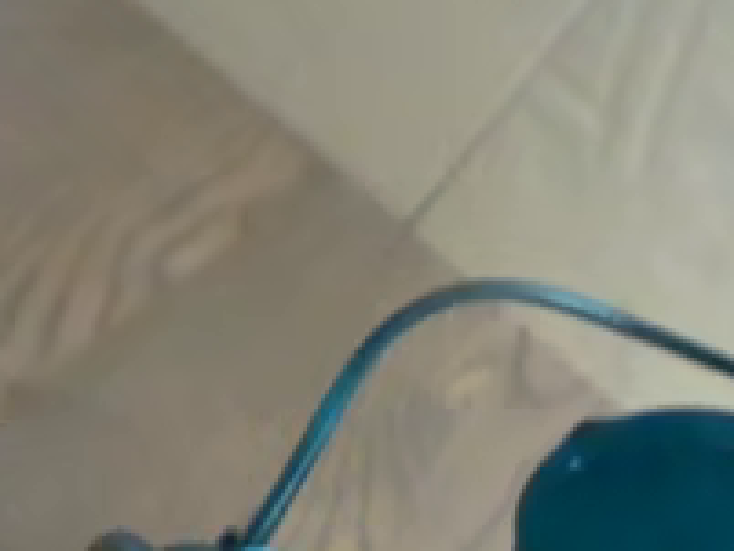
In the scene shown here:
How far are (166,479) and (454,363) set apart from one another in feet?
0.995

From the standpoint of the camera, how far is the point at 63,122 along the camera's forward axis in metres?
0.742

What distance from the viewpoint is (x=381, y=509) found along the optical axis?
64.3 cm

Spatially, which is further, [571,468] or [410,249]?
[410,249]

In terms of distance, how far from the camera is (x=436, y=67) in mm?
863

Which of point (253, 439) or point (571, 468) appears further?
point (253, 439)

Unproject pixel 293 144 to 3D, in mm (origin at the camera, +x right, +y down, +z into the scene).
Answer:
(-59, -100, 921)

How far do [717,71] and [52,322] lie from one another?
465mm

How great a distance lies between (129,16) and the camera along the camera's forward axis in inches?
35.96

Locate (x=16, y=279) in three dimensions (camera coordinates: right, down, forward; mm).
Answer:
(-182, 2, 600)

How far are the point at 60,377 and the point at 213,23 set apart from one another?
0.424m

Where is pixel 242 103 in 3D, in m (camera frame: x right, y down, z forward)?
(-0.098, -0.130, 0.919)

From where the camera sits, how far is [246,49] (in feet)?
2.983

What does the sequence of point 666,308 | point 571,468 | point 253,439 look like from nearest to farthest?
point 571,468
point 253,439
point 666,308

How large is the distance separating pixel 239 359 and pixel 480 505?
0.168 metres

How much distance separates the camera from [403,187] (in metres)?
0.900

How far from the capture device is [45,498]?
0.500m

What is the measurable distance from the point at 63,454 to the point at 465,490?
270mm

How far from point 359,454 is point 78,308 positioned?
178 millimetres

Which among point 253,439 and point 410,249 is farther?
point 410,249

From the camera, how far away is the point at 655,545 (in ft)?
0.659

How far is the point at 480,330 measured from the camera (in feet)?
2.874

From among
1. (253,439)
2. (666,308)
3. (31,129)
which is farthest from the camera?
(666,308)
